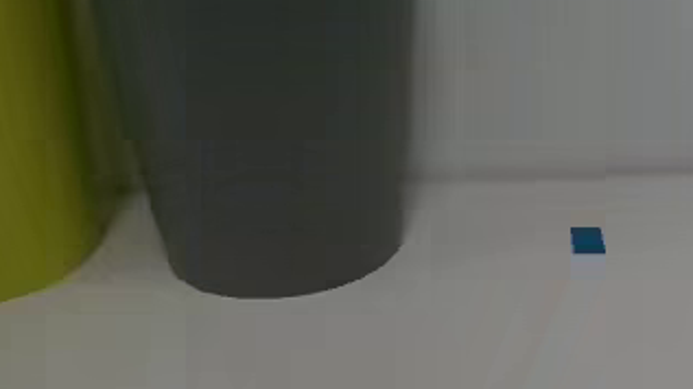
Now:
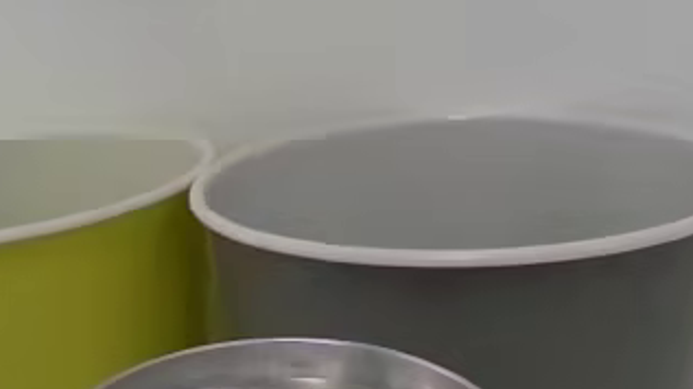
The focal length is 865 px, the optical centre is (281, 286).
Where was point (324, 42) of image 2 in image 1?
out of view
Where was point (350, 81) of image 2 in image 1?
out of view
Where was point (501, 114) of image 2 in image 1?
out of view
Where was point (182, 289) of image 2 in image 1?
out of view
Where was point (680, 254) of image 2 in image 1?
out of view
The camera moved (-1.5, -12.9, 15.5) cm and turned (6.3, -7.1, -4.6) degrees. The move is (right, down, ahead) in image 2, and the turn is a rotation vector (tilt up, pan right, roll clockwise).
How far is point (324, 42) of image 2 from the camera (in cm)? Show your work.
In image 1: out of view, so can't triangulate
Estimated depth ≈ 42.8 cm
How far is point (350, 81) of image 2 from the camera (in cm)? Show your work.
In image 1: out of view, so can't triangulate
Estimated depth ≈ 43.2 cm
